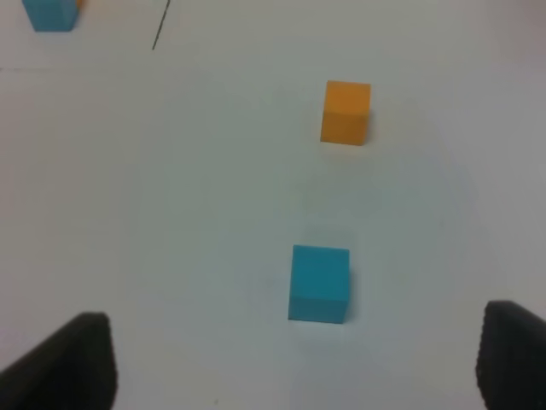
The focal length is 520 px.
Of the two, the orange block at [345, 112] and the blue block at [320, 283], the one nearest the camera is the blue block.
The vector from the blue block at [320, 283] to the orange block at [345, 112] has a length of 7 inches.
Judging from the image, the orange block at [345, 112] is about 2 inches long.
